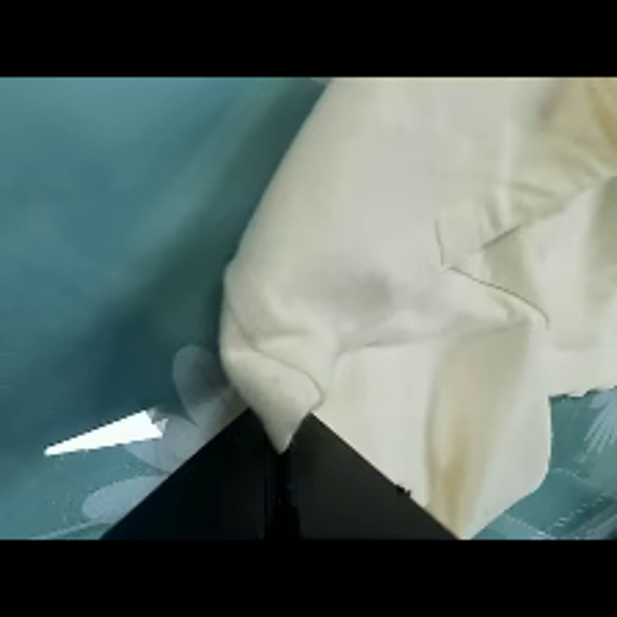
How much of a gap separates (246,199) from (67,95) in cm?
5.0

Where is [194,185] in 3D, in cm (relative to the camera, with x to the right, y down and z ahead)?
(-2.1, -3.0, 15.0)

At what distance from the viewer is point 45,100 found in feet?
0.391

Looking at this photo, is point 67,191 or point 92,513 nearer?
point 67,191

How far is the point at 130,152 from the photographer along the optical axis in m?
0.135

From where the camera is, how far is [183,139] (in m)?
0.142

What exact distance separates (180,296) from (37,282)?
0.035 metres

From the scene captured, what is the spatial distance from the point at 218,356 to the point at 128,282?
0.036 m

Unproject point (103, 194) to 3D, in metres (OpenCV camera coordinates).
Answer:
(-0.037, -0.025, 0.135)

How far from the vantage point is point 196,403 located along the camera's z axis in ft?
0.574

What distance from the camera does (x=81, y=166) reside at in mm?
129

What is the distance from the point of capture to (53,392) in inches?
5.65

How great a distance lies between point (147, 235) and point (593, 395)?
31.8cm

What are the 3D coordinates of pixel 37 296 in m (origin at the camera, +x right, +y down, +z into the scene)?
(-0.051, -0.005, 0.134)

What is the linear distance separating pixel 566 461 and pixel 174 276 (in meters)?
0.322

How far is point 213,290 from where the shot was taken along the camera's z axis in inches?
6.39

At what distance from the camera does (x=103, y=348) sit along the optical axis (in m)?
0.148

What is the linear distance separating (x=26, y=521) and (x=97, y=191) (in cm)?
7.8

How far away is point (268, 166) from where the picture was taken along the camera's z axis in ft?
0.522
